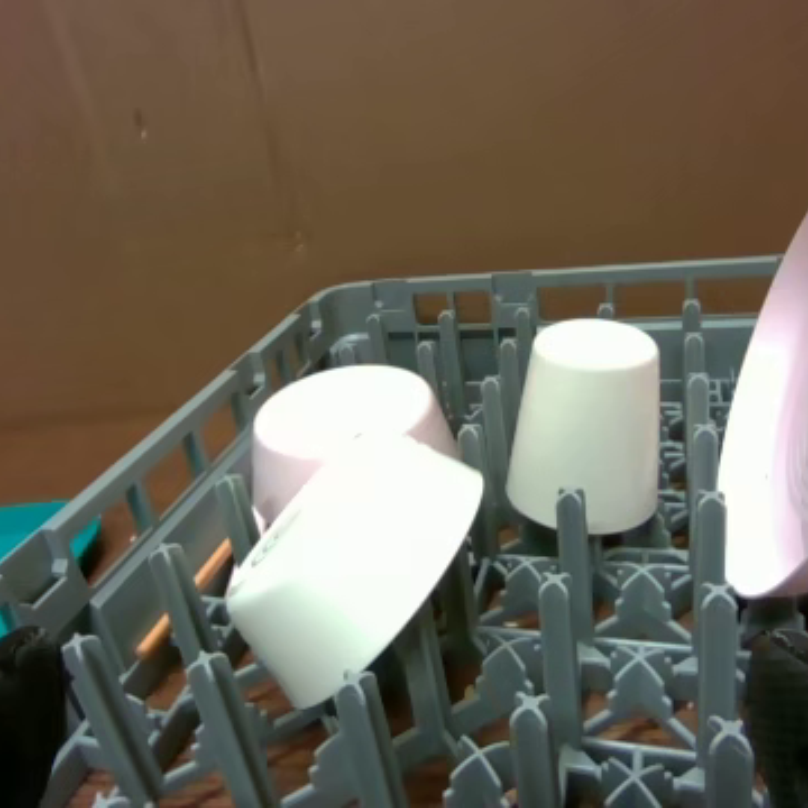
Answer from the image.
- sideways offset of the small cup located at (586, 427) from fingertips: right by 7.9 cm
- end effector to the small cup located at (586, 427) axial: 21.6 cm
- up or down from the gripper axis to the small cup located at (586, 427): down
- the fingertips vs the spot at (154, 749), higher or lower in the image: higher
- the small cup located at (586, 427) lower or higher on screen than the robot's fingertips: higher
